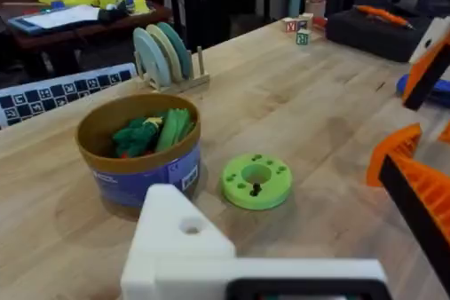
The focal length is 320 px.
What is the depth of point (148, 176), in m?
0.32
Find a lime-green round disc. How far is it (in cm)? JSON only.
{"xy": [256, 176], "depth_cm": 42.3}
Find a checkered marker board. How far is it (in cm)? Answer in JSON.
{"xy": [20, 101], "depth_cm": 141.6}
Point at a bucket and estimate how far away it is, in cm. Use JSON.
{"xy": [125, 176], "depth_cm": 31.3}
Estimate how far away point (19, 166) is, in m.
0.46
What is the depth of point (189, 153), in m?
0.34
